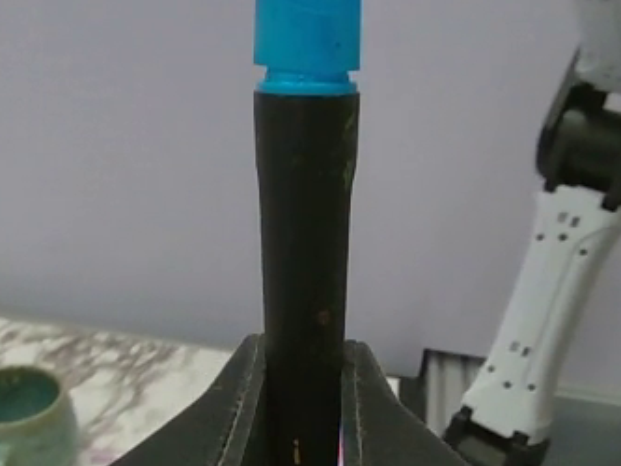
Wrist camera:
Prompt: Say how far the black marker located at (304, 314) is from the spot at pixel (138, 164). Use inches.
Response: 31.2 inches or so.

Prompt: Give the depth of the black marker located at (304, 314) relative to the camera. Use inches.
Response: Approximately 4.5 inches.

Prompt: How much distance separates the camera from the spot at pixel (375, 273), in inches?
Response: Roughly 34.8 inches from the viewpoint.

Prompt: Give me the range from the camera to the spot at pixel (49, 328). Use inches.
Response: Its depth is about 35.5 inches.

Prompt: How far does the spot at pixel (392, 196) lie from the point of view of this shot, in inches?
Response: 33.2 inches from the camera.

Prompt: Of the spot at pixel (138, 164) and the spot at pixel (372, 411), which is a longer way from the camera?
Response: It would be the spot at pixel (138, 164).

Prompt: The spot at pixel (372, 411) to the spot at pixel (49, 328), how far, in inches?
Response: The distance is about 34.3 inches.

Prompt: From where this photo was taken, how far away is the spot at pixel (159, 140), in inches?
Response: Looks like 33.9 inches.

